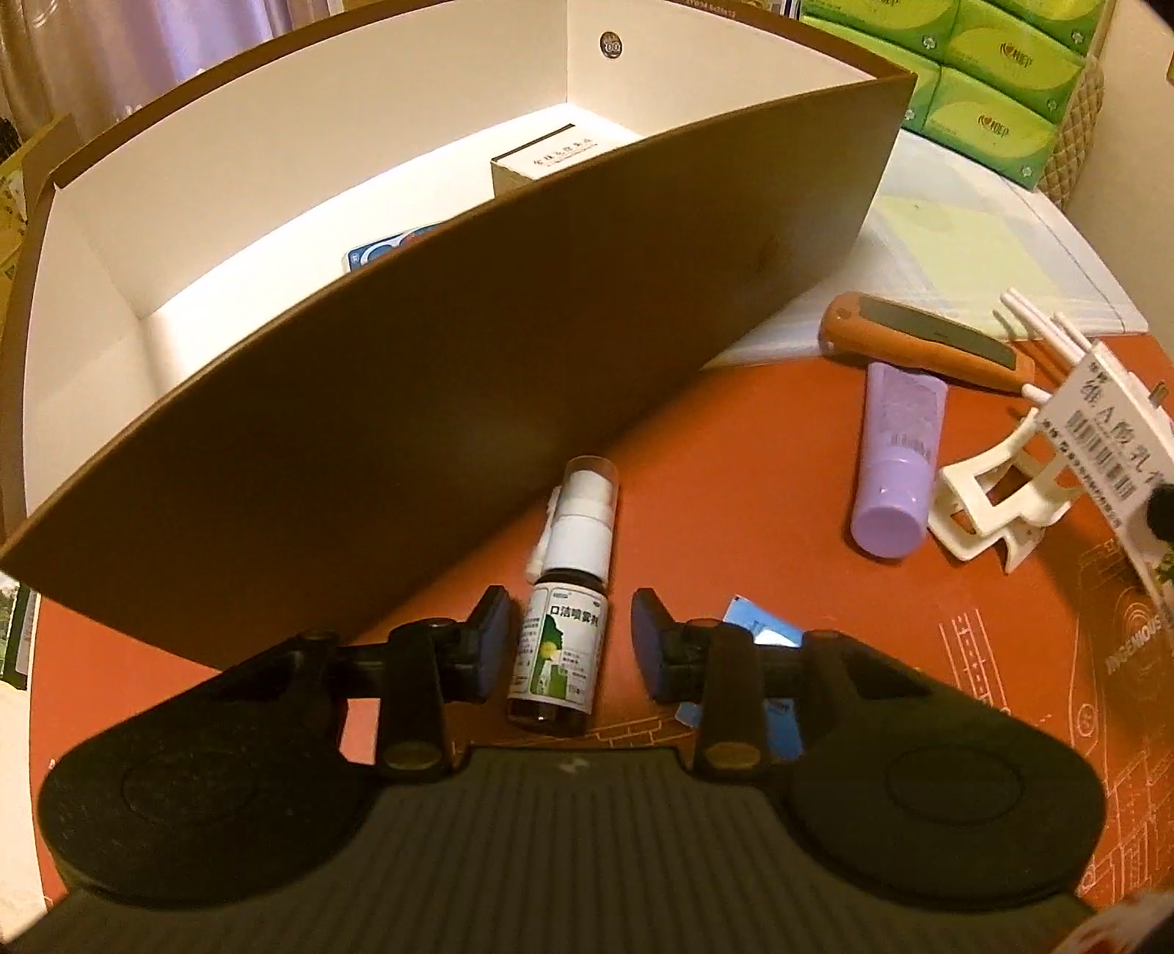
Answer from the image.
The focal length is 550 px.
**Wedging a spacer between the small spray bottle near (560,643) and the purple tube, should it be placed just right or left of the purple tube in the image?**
left

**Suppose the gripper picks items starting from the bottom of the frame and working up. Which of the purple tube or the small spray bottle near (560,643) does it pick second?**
the purple tube

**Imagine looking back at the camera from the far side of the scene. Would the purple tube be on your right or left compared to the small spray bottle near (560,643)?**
left

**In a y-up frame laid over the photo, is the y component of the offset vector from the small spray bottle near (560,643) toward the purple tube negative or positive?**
positive

